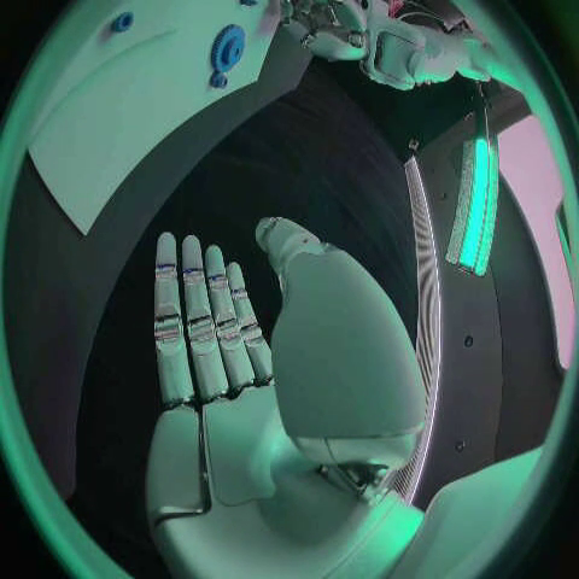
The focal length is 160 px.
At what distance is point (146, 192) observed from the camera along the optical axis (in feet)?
0.57

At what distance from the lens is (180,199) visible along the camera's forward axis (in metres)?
0.26

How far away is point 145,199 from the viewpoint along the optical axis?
0.589ft

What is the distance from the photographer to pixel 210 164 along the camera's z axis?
30.3cm

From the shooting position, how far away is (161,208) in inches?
9.32

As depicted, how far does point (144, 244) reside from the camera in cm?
21.7

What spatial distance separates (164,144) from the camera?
0.508 feet

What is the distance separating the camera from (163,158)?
17.1 centimetres
